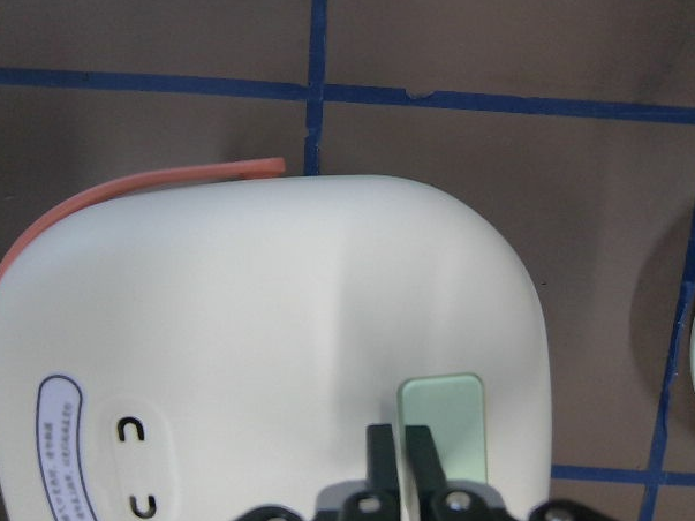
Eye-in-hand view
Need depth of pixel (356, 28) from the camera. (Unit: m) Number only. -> 0.314
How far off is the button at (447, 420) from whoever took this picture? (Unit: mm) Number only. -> 159
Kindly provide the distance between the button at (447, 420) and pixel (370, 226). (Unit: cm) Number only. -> 6.3
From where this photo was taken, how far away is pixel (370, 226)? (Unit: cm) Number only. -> 16.2
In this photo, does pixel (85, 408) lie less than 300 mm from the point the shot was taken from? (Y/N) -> Y
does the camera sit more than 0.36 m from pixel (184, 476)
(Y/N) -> N
